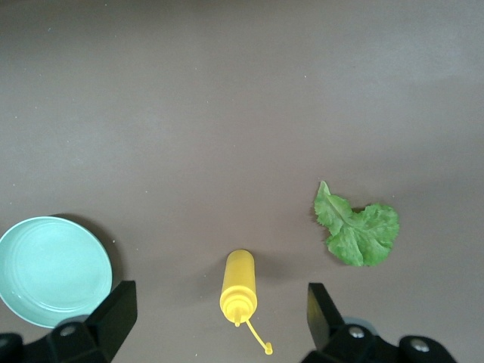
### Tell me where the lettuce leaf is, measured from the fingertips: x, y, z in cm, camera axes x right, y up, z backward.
(20.9, -3.4, -32.5)

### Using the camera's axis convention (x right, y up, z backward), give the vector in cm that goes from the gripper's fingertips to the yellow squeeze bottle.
(0.3, -8.3, -19.7)

